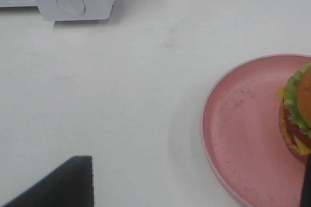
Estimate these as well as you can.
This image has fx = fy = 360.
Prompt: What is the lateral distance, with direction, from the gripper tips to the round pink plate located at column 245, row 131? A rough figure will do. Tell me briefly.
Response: It comes to 58 mm to the right.

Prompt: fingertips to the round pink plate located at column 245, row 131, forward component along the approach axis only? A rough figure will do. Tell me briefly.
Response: Something like 251 mm.

